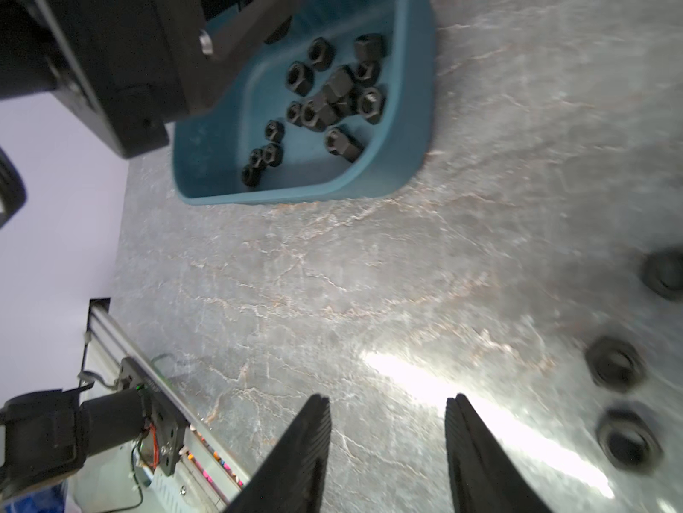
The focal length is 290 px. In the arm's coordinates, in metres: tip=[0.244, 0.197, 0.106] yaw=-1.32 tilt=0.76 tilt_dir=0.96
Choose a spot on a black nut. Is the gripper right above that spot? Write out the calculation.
Black nut: pixel (677, 271)
Going straight down, the gripper lands at: (465, 353)
Gap right in the picture: about 0.093 m
Gap up in the picture: about 0.045 m
Picture right, in the arm's axes = (cos(yaw), sin(yaw)) = (cos(-1.32), sin(-1.32)) = (0.248, -0.969)
Picture up, in the arm's axes = (-sin(yaw), cos(yaw)) = (0.969, 0.248)
Move = gap right * picture right + gap up * picture up = 0.093 * (0.248, -0.969) + 0.045 * (0.969, 0.248) = (0.067, -0.079) m
Target = tip + move = (0.244, 0.197) + (0.067, -0.079) = (0.311, 0.118) m
Distance to move = sqrt(0.067^2 + (-0.079)^2) = 0.104 m
Lined up (within 0.02 m)? 0.104 >= 0.02, so no
